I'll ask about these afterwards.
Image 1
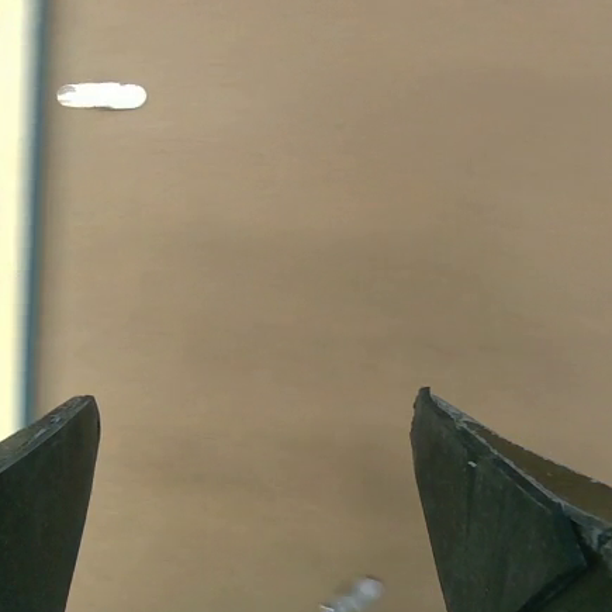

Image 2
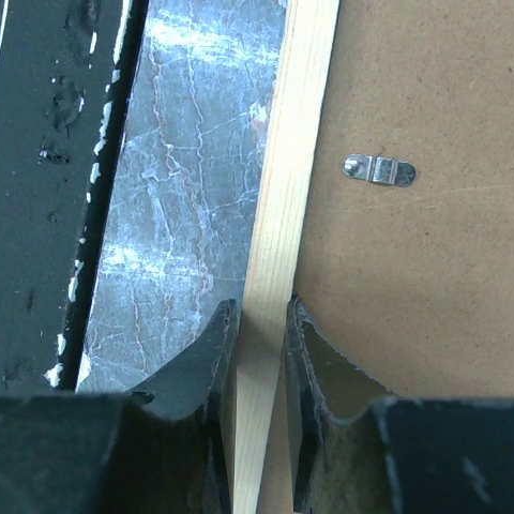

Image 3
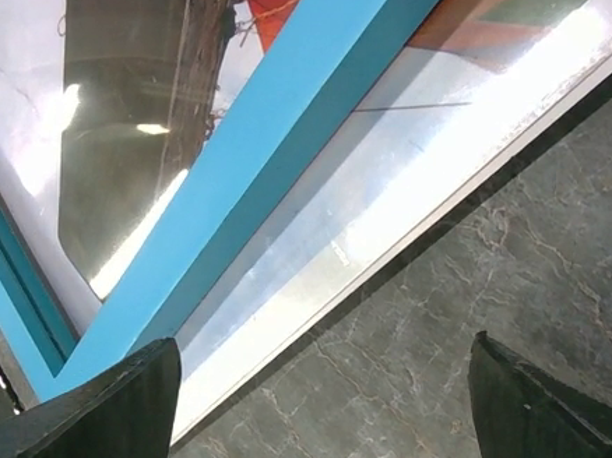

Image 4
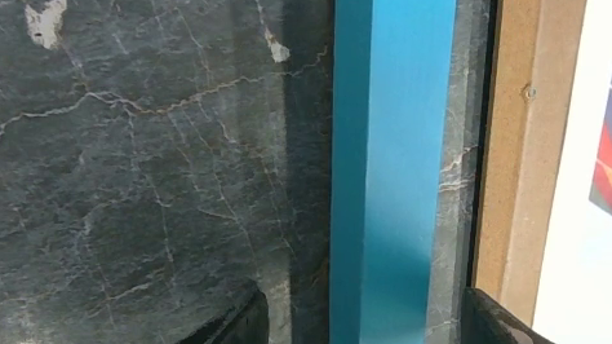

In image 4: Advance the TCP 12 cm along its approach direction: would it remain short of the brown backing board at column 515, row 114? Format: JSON {"answer": false}
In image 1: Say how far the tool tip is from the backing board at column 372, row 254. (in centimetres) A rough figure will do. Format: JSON {"answer_cm": 9}
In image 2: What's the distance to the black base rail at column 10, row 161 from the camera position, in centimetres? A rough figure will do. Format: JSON {"answer_cm": 16}
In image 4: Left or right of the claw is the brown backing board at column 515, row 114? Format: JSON {"answer": "right"}
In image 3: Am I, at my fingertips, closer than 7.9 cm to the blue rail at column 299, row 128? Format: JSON {"answer": true}
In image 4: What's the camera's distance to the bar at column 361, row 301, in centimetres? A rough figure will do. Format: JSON {"answer_cm": 14}
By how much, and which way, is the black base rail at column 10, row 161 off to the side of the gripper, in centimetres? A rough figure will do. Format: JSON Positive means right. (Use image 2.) {"right_cm": -9}
